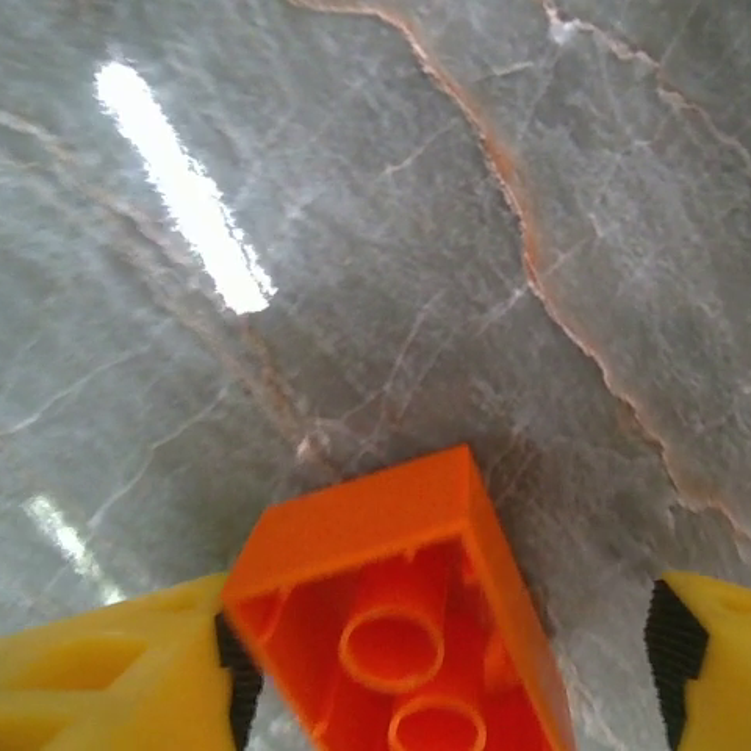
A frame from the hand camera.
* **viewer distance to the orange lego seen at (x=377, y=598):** 8cm.
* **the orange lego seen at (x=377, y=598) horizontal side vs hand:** Left.
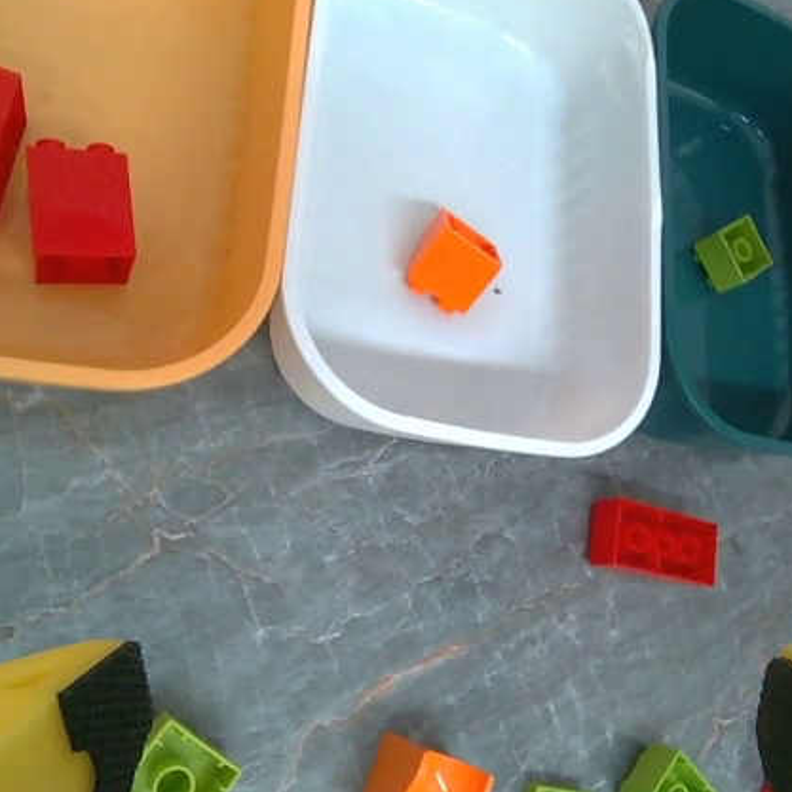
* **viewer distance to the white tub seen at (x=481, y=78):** 38cm.
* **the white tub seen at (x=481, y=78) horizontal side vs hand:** Right.
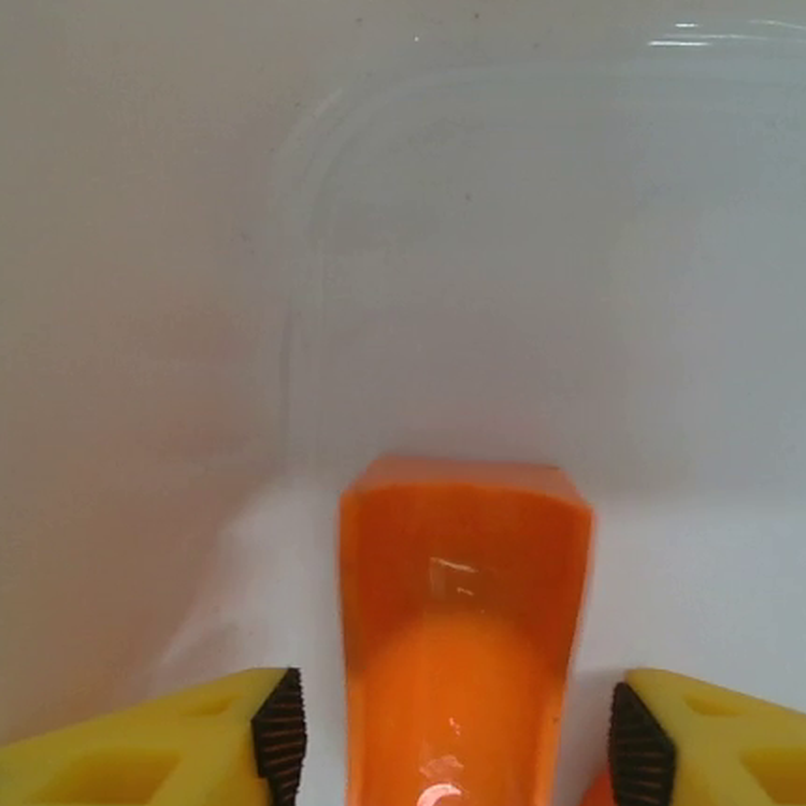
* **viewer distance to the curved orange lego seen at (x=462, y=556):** 10cm.
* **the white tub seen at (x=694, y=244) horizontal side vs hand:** Right.
